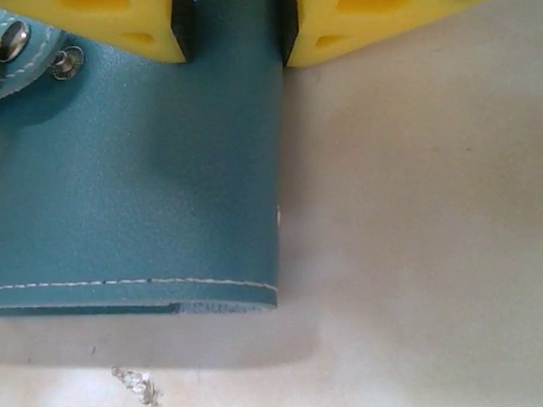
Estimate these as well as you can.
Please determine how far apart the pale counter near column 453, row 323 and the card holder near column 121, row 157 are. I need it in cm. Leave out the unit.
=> 6.2
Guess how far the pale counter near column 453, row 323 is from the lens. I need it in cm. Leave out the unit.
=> 6.9
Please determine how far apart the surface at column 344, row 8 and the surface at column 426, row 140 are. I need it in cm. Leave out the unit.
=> 2.5
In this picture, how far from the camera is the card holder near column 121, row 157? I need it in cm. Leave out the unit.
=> 8.4
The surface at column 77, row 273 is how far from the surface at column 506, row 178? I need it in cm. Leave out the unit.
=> 7.1
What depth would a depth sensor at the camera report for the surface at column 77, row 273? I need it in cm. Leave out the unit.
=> 7.9
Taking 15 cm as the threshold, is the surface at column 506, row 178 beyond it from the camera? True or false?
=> false
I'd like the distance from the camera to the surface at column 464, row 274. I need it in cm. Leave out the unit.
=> 7.0
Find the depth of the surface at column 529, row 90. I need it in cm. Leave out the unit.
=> 7.5
